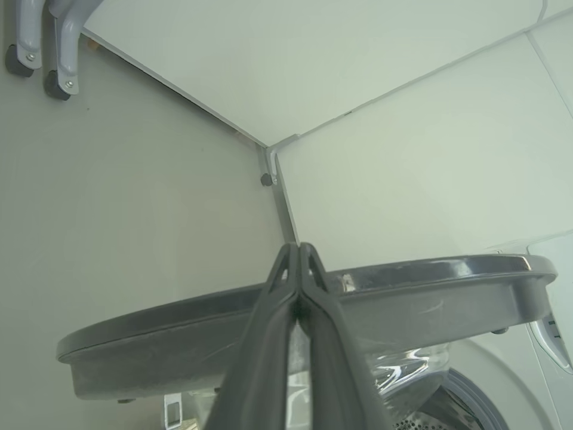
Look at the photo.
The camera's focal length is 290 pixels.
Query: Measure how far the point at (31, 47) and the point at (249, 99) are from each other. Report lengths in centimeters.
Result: 59.5
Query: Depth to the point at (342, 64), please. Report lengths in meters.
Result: 0.951
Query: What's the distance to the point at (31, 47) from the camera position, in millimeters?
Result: 587
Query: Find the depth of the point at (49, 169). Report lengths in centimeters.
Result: 57.9
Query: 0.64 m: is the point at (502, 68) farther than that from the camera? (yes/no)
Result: yes
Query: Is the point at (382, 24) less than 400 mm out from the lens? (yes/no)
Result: no
